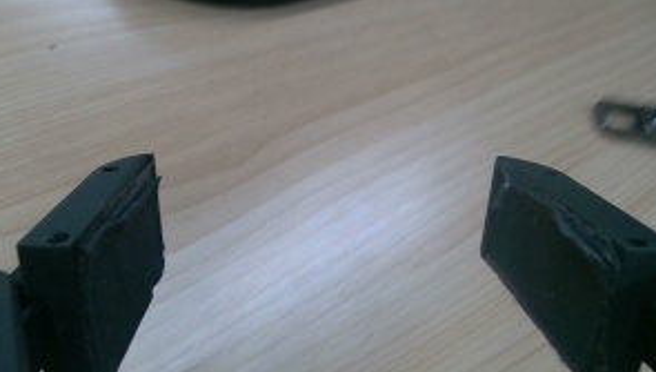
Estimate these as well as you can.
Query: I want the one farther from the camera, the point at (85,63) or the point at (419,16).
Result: the point at (419,16)
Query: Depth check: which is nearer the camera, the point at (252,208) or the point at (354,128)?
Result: the point at (252,208)
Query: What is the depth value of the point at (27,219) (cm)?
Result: 15.6 cm
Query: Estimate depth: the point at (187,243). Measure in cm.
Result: 16.4 cm
